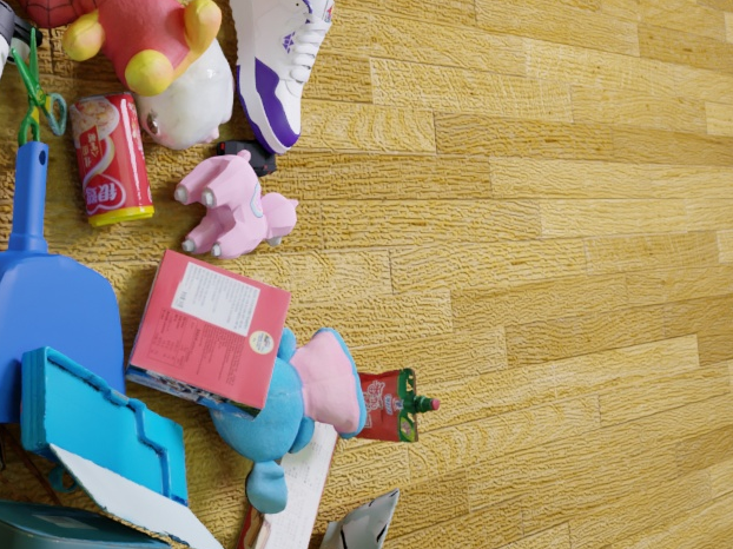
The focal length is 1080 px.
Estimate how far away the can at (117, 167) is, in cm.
108.0
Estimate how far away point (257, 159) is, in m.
1.21
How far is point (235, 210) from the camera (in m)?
1.16
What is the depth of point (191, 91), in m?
1.09
